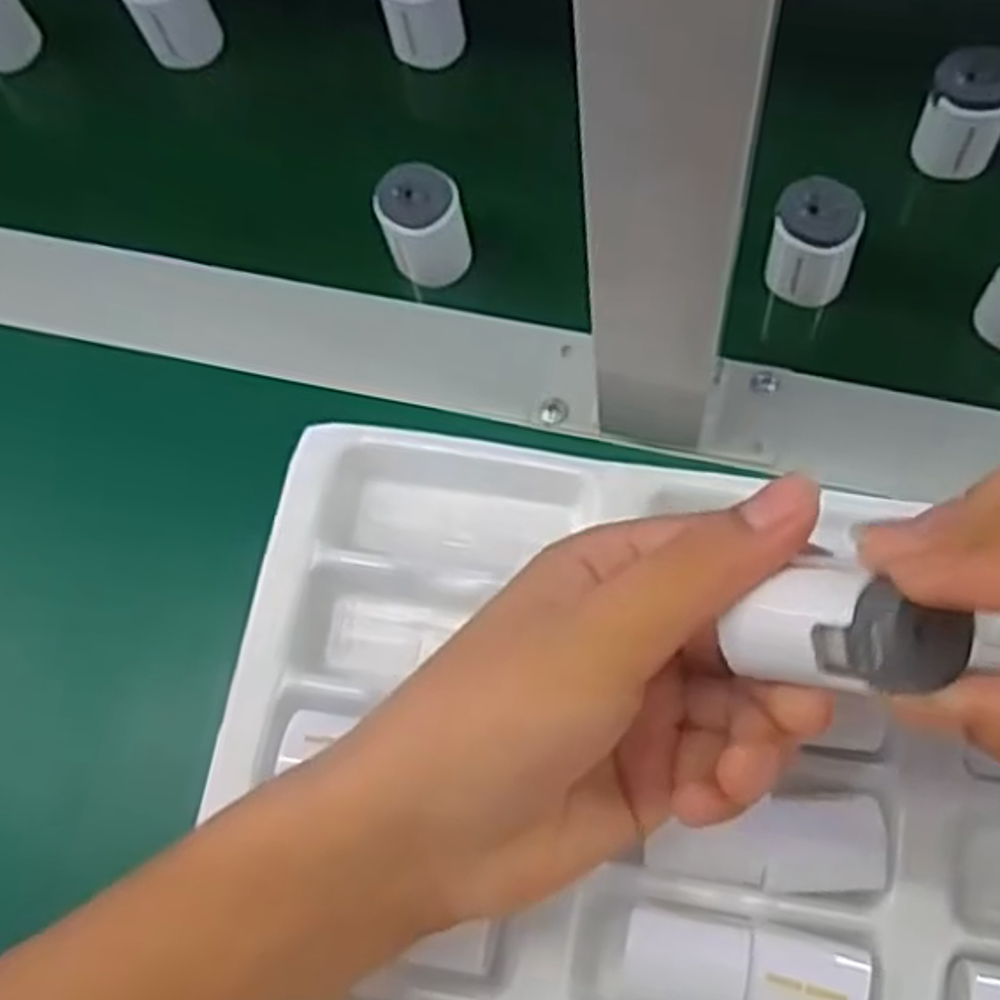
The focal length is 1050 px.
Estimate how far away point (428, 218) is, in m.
0.387
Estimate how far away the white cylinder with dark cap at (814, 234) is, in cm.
38.4
